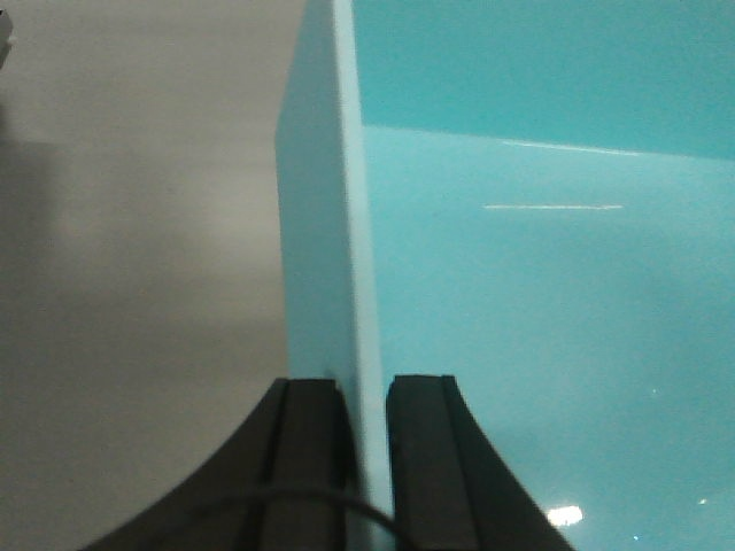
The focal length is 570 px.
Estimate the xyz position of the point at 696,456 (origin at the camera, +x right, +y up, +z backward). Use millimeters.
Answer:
(131, -79, -220)

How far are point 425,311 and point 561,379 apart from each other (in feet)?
0.186

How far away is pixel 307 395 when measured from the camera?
0.327 feet

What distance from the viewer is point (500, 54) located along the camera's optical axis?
7.88 inches

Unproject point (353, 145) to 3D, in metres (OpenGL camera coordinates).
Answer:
(0.000, 0.021, -0.113)

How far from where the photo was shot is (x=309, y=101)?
0.149 m

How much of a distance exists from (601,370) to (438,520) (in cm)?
17.0

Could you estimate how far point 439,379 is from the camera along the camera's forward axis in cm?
10.1

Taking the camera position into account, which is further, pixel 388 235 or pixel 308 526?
pixel 388 235

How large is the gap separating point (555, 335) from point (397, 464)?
15.1cm

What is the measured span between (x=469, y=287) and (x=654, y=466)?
93mm

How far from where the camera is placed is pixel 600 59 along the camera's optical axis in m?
0.212

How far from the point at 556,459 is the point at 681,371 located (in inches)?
2.90

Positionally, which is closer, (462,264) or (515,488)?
(515,488)

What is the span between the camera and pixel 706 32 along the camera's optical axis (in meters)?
0.214

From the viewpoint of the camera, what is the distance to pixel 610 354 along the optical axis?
22.1 cm

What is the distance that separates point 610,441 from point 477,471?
0.155 meters

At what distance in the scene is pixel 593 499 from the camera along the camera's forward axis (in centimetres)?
19.7

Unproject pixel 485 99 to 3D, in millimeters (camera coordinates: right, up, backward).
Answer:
(50, 57, -217)

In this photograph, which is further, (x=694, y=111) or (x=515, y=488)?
(x=694, y=111)

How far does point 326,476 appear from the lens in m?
0.081
